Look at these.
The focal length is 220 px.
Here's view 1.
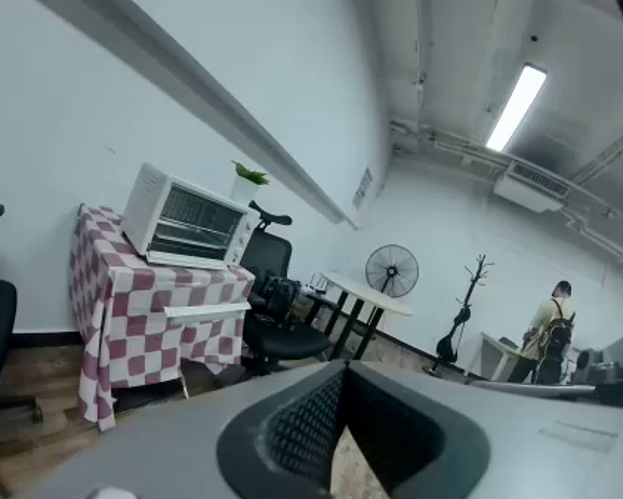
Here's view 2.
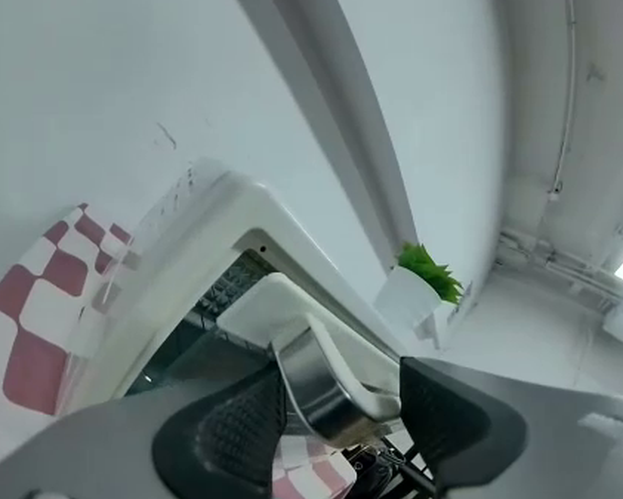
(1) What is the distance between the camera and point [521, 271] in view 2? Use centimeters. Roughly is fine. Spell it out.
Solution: two hundred twenty-four centimetres
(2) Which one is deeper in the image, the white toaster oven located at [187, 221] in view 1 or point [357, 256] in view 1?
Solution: point [357, 256] in view 1
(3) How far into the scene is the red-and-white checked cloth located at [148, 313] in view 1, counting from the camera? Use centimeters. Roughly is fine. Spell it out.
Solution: fifty-nine centimetres
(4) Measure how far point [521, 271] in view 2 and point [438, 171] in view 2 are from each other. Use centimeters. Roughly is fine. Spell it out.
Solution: two hundred seventy-three centimetres
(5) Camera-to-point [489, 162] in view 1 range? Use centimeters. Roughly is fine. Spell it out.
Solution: two hundred thirty-six centimetres
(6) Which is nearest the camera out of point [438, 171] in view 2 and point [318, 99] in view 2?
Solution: point [318, 99] in view 2
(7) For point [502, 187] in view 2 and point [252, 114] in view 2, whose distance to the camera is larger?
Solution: point [502, 187] in view 2
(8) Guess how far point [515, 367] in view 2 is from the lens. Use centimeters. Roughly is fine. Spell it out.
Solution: one hundred seventy-seven centimetres
